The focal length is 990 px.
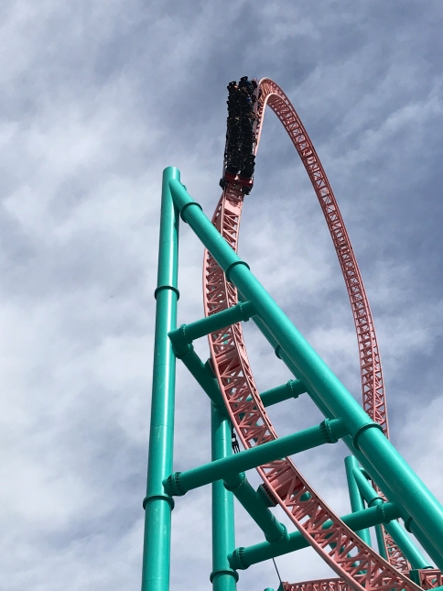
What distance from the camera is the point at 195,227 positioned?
1345cm

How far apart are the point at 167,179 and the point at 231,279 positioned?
316cm

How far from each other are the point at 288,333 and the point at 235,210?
6.17 meters

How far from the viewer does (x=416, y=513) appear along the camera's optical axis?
828 centimetres

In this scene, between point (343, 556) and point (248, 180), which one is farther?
point (248, 180)

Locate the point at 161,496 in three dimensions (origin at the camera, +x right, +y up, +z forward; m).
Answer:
(-0.67, -2.22, 10.81)

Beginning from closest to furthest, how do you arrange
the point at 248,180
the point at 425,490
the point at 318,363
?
1. the point at 425,490
2. the point at 318,363
3. the point at 248,180

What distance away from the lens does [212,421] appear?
13893 mm

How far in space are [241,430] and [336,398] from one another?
313cm

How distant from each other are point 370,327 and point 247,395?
29.4 feet

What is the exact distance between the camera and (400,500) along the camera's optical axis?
858 centimetres

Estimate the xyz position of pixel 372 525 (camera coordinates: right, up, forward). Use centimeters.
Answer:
(195, -298, 1255)

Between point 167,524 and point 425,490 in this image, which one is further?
point 167,524

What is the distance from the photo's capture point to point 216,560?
11.9 m

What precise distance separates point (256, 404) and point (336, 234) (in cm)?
1039

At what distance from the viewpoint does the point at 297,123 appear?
22.3 metres

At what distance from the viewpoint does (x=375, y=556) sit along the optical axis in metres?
10.7

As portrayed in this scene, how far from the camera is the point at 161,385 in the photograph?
12011 mm

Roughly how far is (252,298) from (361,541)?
9.97ft

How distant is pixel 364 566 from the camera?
35.7ft

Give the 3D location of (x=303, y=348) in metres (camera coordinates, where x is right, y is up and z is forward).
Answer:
(0.88, -0.57, 10.56)

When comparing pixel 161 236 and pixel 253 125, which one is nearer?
pixel 161 236

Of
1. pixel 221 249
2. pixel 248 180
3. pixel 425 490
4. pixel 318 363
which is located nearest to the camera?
pixel 425 490
